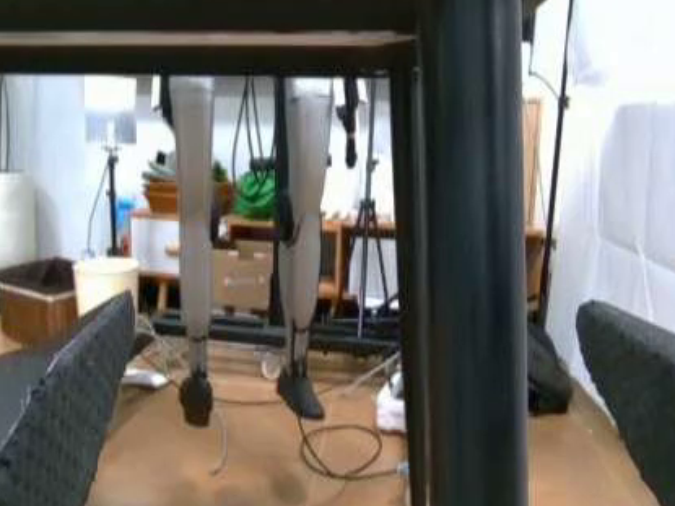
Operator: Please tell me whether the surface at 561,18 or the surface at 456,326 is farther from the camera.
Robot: The surface at 561,18.
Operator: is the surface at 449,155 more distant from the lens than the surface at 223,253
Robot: No.
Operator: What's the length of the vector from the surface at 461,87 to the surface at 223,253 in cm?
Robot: 198 cm.
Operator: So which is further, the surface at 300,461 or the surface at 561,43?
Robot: The surface at 561,43.
